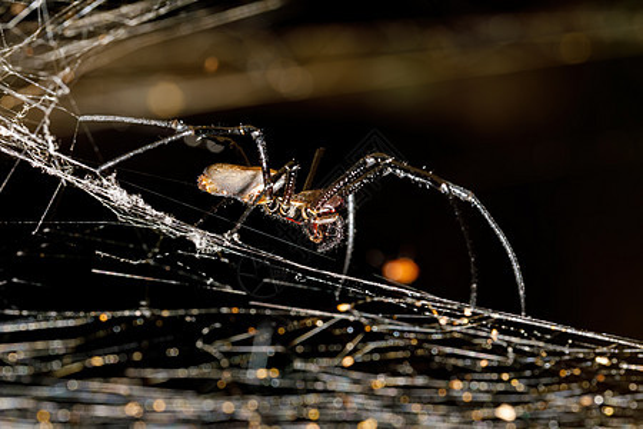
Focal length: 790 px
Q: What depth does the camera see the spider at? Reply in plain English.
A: Roughly 13.2 centimeters from the viewpoint.
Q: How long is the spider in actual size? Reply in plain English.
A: Roughly 7.2 centimeters at its longest.
